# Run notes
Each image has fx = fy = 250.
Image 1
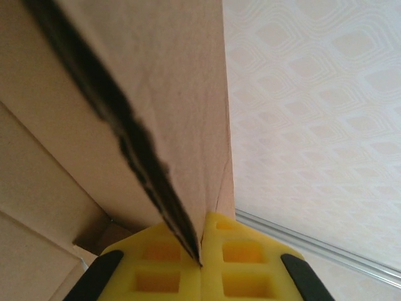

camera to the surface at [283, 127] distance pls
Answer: 34 cm.
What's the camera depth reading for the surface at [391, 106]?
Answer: 24 cm.
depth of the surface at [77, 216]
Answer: 23 cm.
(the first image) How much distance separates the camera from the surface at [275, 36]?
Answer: 24 cm.
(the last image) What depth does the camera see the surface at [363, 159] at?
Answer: 32 cm.
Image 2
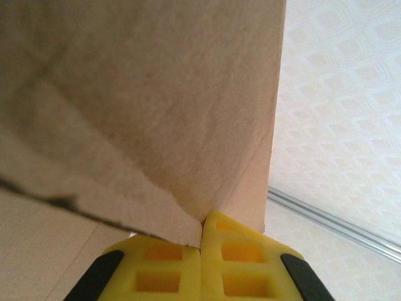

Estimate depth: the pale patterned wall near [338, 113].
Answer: 42 cm.
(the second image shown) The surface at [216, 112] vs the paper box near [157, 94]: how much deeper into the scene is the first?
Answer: 2 cm.
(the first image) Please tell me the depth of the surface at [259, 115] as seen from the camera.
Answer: 35 cm.
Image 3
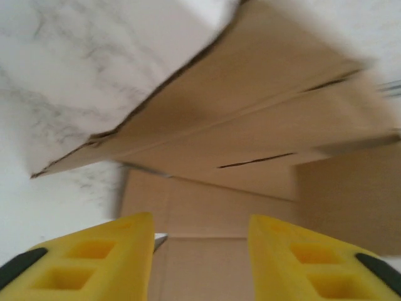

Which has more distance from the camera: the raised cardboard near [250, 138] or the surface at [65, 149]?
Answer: The surface at [65, 149].
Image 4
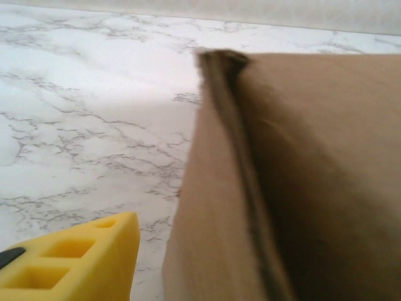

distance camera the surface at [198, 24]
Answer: 35 cm.
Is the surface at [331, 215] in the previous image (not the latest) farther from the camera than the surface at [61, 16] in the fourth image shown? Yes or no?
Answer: No.
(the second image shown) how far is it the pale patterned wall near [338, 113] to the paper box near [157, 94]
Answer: 44 cm.
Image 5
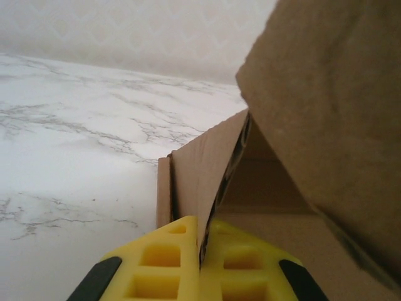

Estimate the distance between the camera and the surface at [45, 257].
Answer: 15 cm.
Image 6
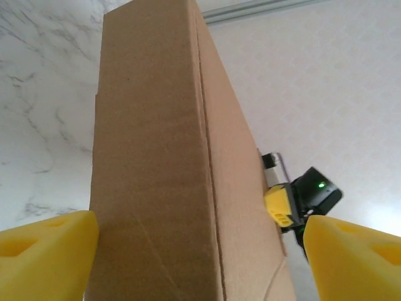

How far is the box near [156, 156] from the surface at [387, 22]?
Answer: 85 cm.
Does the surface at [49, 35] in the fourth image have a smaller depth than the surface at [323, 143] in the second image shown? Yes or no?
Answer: Yes.
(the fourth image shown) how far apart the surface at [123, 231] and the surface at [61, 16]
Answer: 34 cm.
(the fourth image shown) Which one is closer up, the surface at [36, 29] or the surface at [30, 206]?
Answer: The surface at [30, 206].
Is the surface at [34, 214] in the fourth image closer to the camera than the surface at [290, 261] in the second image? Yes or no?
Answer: No.
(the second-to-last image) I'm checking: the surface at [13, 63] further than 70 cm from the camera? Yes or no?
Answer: No.
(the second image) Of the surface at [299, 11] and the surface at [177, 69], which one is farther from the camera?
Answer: The surface at [299, 11].
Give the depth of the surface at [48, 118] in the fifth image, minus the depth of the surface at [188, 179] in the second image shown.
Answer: 19 cm.
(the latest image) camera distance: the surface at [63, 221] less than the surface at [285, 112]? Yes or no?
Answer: Yes.
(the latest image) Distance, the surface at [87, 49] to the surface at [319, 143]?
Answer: 65 cm.
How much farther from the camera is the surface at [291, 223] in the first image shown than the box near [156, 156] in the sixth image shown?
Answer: 58 cm.
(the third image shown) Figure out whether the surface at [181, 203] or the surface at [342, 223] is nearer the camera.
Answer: The surface at [342, 223].
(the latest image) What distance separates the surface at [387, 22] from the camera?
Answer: 66 cm.
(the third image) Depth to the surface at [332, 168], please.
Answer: 12 cm.
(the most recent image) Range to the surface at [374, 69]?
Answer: 67 cm.
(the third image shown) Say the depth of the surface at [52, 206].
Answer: 14 cm.
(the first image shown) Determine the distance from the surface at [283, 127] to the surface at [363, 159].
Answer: 11 cm.
